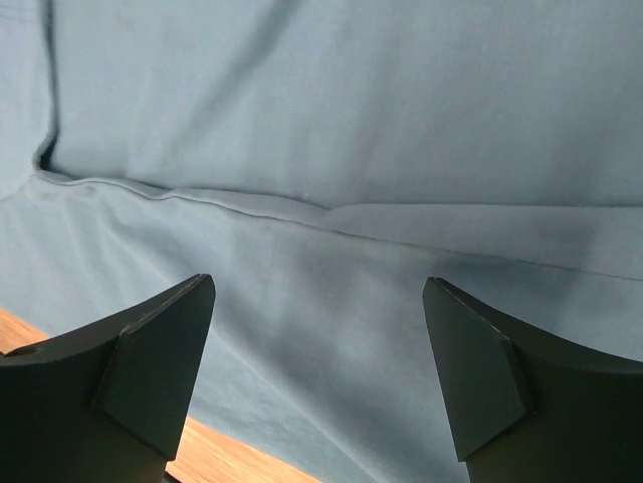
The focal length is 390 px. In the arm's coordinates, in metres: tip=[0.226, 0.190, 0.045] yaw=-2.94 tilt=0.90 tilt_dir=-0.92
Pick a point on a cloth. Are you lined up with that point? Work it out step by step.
Cloth: pixel (329, 155)
Spot straight below the gripper: (350, 276)
Offset right in the picture ≈ -0.010 m
Offset up in the picture ≈ 0.053 m
Picture right, in the arm's axes = (cos(yaw), sin(yaw)) = (cos(-2.94), sin(-2.94)) = (-0.980, -0.200)
Picture up, in the arm's axes = (-sin(yaw), cos(yaw)) = (0.200, -0.980)
Move = offset right × picture right + offset up × picture up = -0.010 × (-0.980, -0.200) + 0.053 × (0.200, -0.980) = (0.020, -0.050) m
Goal = tip + move = (0.226, 0.190) + (0.020, -0.050) = (0.246, 0.140) m
Distance to move = √(0.020² + (-0.050)²) = 0.054 m
Lined up (within 0.02 m)? 0.054 ≥ 0.02, so no
